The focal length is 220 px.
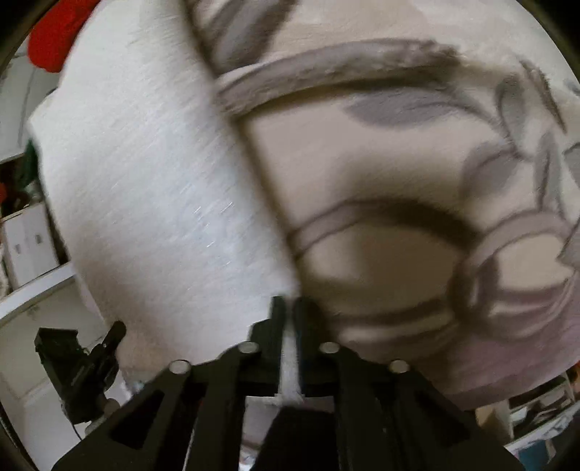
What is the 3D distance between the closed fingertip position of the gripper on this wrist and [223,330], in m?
0.045

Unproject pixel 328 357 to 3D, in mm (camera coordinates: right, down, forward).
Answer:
(15, 38, 71)

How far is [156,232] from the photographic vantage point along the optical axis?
0.126m

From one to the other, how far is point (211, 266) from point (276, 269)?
38 millimetres

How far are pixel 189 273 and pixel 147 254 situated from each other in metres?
0.039

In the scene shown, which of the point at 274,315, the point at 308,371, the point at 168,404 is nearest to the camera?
the point at 168,404

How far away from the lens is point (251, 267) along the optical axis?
11.6cm

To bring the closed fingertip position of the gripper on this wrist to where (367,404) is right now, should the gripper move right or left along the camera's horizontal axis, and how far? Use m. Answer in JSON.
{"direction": "right", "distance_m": 0.021}

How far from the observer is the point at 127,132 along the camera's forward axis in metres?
0.111

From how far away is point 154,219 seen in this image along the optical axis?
0.407 feet

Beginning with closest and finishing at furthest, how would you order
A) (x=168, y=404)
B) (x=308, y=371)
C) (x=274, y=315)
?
(x=168, y=404) < (x=308, y=371) < (x=274, y=315)

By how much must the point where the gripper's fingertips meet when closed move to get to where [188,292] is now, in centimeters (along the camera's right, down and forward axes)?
(-6.5, -0.9, 0.3)

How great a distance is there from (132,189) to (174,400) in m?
0.135

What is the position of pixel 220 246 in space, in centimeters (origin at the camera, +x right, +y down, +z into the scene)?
(-3.6, -0.2, 11.7)

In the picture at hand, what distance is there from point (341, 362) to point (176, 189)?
0.393ft

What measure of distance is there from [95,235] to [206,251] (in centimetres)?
13.0

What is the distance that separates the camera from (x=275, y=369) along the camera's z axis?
0.228 ft

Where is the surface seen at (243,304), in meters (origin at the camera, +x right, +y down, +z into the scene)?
(-0.025, 0.031, 0.123)

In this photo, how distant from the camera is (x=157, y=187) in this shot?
0.117 meters

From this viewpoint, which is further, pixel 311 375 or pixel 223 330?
pixel 223 330

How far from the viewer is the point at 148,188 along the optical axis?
0.119m

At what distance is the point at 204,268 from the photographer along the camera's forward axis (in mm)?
123

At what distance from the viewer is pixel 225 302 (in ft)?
0.412

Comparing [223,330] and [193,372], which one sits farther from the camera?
[223,330]

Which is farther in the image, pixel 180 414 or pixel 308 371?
pixel 308 371
